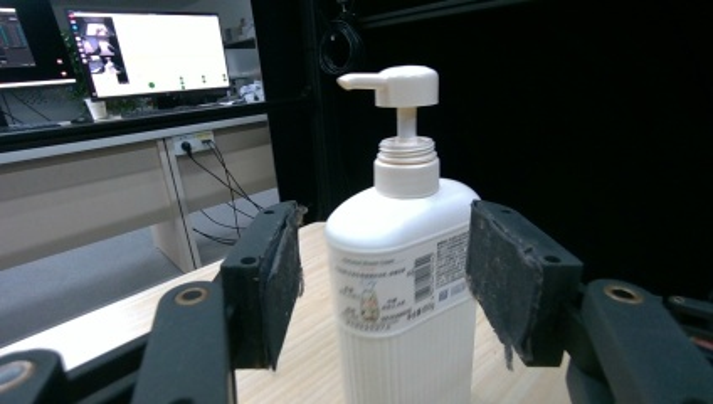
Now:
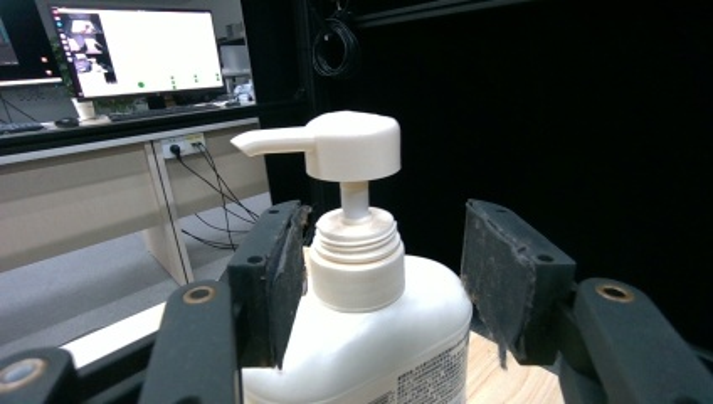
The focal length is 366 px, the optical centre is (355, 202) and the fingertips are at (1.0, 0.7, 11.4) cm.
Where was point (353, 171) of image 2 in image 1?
[409, 100]
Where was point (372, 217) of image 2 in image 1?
[417, 138]
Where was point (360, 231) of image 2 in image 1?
[409, 144]
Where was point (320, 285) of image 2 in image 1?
[380, 182]
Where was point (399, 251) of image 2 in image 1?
[436, 161]
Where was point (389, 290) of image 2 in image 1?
[430, 184]
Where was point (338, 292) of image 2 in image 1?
[395, 183]
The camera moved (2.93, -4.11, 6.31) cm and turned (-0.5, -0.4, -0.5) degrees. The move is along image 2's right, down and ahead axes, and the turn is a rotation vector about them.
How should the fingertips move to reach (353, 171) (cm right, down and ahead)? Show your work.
In image 1: (409, 100)
Lens distortion: small
Without the rotation = (409, 100) rotated by (0.5, 0.4, 0.5) degrees = (413, 97)
Shift in y = 97 - 171 = -74 px
Pixels from centre = 97 - 202 = -105 px
Depth = (focal length * move down - pixels from centre * move ahead) / shift = (366 * (-4.11) - (-105) * 6.31) / (-74) = (-1504.26 - (-662.55)) / (-74) = -841.71 / (-74) = 11.4 cm
Right of the camera = (x - centre x) * depth / focal length = (353 - 355) * 11.4 / 366 = -0.1 cm
Down from the camera = (y - centre y) * depth / focal length = (171 - 202) * 11.4 / 366 = -1.0 cm
From the fingertips = (right, down, depth) - fingertips = (-0.1, -1.0, 11.4) - (1.0, 0.7, 11.4) = (-1.1, -1.7, 0.0) cm
Between the fingers? maybe
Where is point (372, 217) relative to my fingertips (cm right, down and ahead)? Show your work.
In image 1: (417, 138)
Lens distortion: small
Without the rotation = (417, 138) rotated by (0.5, 0.4, 0.5) degrees = (420, 135)
Shift in y = 135 - 217 = -82 px
Pixels from centre = 135 - 202 = -67 px
Depth = (focal length * move down - pixels from centre * move ahead) / shift = (366 * (-4.11) - (-67) * 6.31) / (-82) = (-1504.26 - (-422.77)) / (-82) = -1081.49 / (-82) = 13.2 cm
Right of the camera = (x - centre x) * depth / focal length = (372 - 355) * 13.2 / 366 = 0.6 cm
Down from the camera = (y - centre y) * depth / focal length = (217 - 202) * 13.2 / 366 = 0.5 cm
From the fingertips = (right, down, depth) - fingertips = (0.6, 0.5, 13.2) - (1.0, 0.7, 11.4) = (-0.4, -0.2, 1.8) cm
Between the fingers? no
